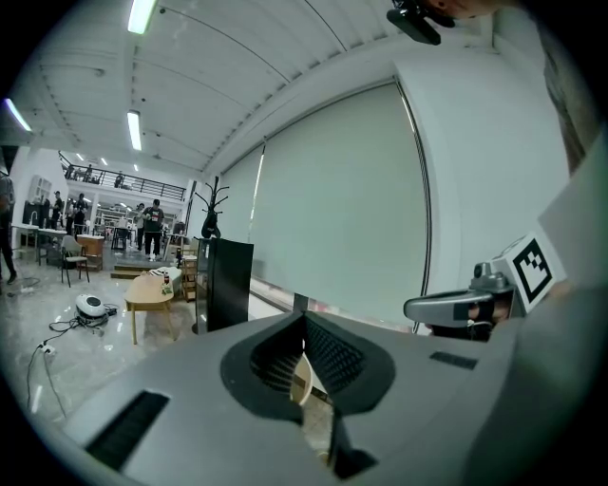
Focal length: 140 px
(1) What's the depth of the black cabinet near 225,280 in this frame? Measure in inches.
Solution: The range from the camera to the black cabinet near 225,280 is 43.3 inches.
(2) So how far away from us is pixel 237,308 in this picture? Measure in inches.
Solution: The range from the camera to pixel 237,308 is 47.2 inches.
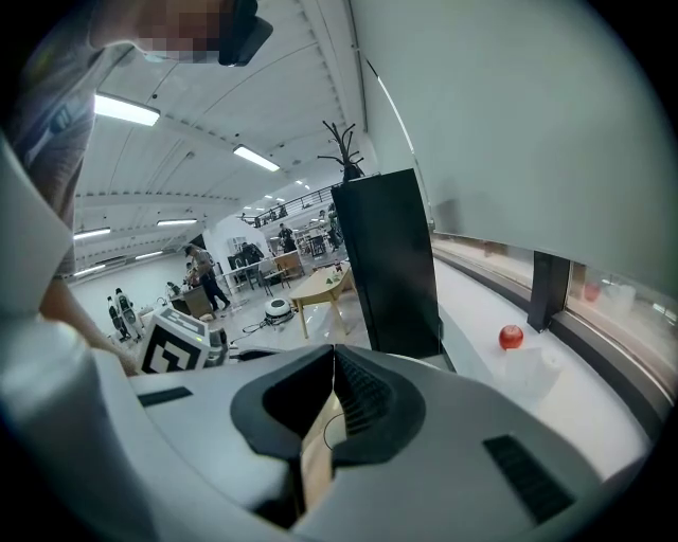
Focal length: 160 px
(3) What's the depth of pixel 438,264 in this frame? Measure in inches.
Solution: The range from the camera to pixel 438,264 is 50.5 inches.
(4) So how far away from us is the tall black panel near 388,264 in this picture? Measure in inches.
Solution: The range from the camera to the tall black panel near 388,264 is 30.0 inches.
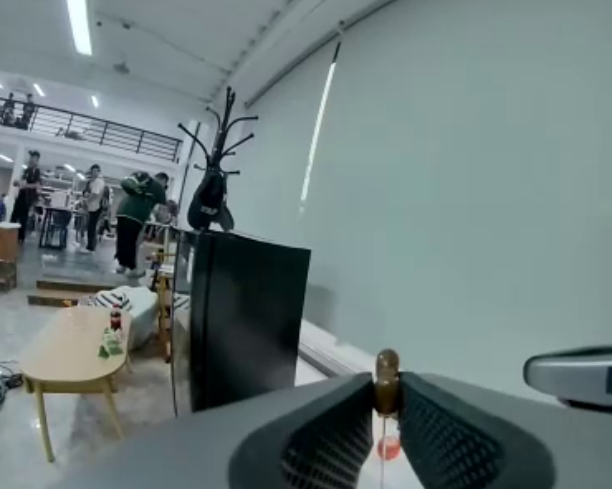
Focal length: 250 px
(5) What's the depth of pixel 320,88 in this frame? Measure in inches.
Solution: The range from the camera to pixel 320,88 is 63.7 inches.
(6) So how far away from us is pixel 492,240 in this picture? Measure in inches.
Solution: The range from the camera to pixel 492,240 is 22.9 inches.
